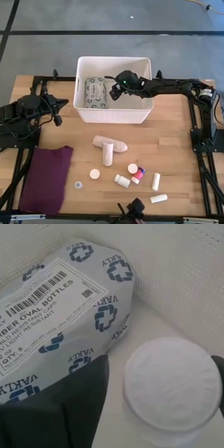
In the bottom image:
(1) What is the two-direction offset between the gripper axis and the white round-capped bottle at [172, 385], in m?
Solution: 0.004 meters right / 0.001 meters down
